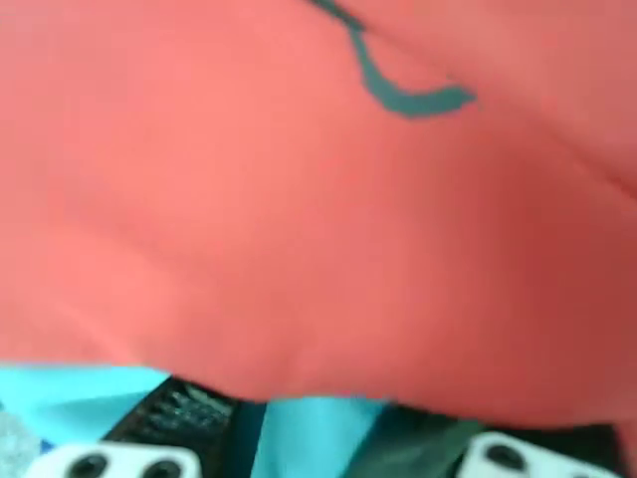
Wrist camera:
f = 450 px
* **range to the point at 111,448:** 74 mm
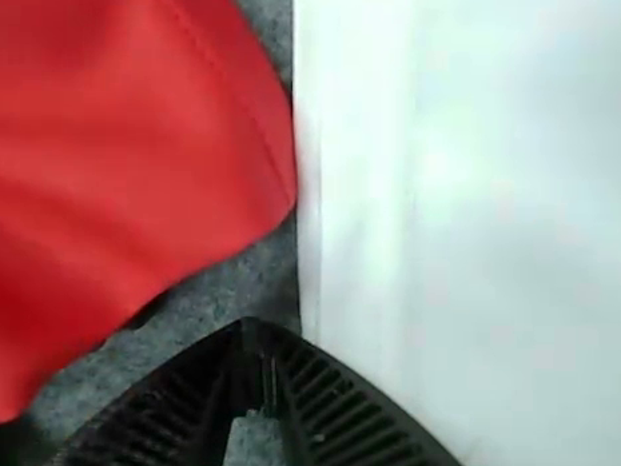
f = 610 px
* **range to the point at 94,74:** 105 mm
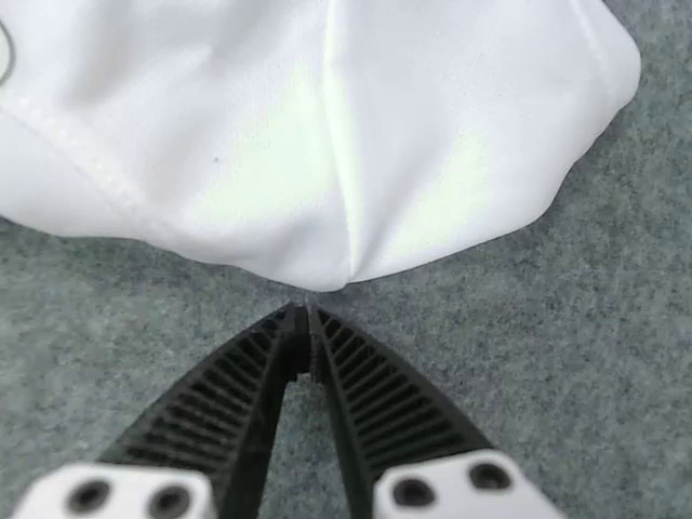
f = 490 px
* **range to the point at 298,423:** 136 mm
